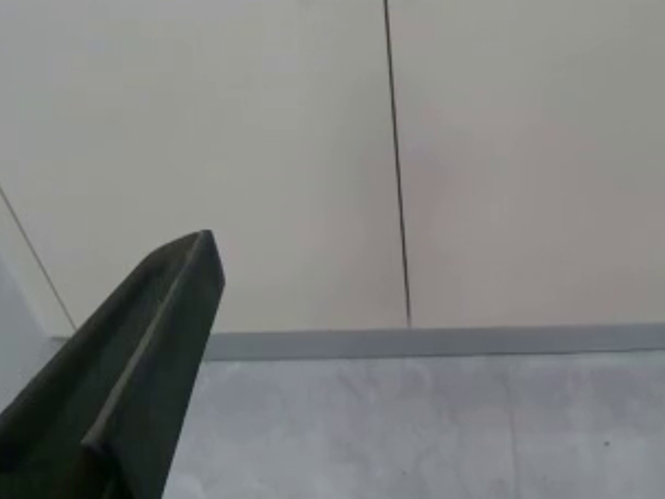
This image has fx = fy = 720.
Relative to the camera, the surface at x=82, y=20 sits at a depth of 660mm.
The estimated depth of the surface at x=600, y=7 from the camera is 598mm.
From the lens, the surface at x=355, y=436 is about 930mm away.
The surface at x=499, y=274 sits 821mm from the camera.
